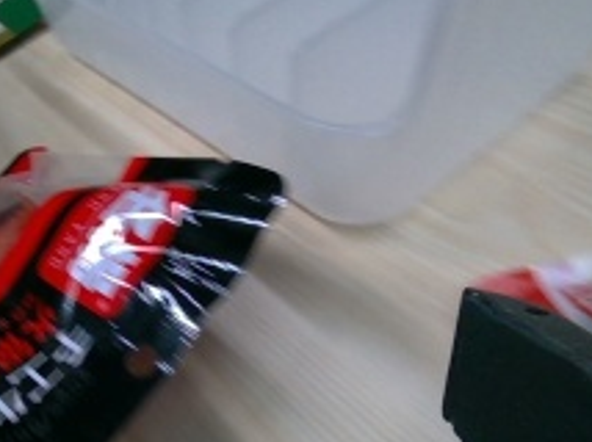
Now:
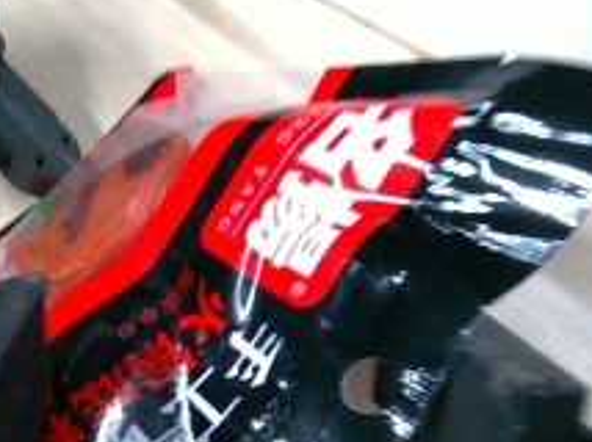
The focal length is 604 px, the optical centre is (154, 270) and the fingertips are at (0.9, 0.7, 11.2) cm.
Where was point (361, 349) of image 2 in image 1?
[138, 341]
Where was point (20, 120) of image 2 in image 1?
out of view
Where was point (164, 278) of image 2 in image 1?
[14, 299]
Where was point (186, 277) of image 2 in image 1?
[29, 298]
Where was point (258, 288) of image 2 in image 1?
[76, 304]
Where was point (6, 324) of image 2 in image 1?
out of view
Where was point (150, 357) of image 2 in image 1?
[3, 349]
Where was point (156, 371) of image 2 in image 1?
[7, 358]
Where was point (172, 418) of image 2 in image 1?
[18, 387]
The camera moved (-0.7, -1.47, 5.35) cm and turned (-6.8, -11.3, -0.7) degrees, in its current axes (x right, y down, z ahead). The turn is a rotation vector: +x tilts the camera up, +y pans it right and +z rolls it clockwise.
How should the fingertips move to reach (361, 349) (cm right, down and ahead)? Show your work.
In image 1: (138, 341)
Lens distortion: small
Corrected for the turn = (138, 341) rotated by (6.8, 11.3, 0.7) degrees = (258, 270)
Disparity in x = 258 - 361 = -103 px
Pixels from centre = 258 - 154 = 104 px
Depth = (focal length * move right - pixels from centre * move ahead) / disparity = (604 * (-0.7) - 104 * 5.35) / (-103) = (-422.8 - 556.4) / (-103) = -979.2 / (-103) = 9.5 cm
Right of the camera = (x - centre x) * depth / focal length = (361 - 154) * 9.5 / 604 = 3.3 cm
Down from the camera = (y - centre y) * depth / focal length = (349 - 270) * 9.5 / 604 = 1.2 cm
From the fingertips = (right, down, depth) - fingertips = (3.3, 1.2, 9.5) - (0.9, 0.7, 11.2) = (2.4, 0.5, -1.7) cm
Is that point where the fingertips would close? maybe
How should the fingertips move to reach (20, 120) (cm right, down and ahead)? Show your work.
In image 1: out of view, so can't triangulate
Estimated depth: about 17.9 cm
Right of the camera = (x - centre x) * depth / focal length = (20 - 154) * 17.9 / 604 = -4.0 cm
Down from the camera = (y - centre y) * depth / focal length = (120 - 270) * 17.9 / 604 = -4.4 cm
From the fingertips = (right, down, depth) - fingertips = (-4.0, -4.4, 17.9) - (0.9, 0.7, 11.2) = (-4.9, -5.1, 6.7) cm
Is that point where the fingertips would close? no
